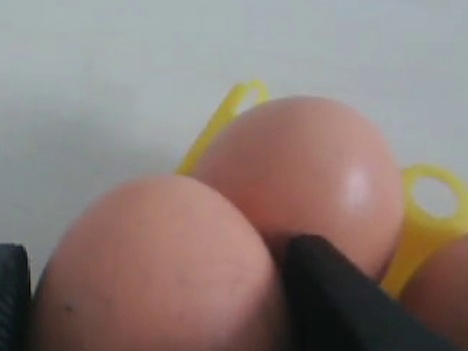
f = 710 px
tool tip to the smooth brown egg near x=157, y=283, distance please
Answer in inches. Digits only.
1.1

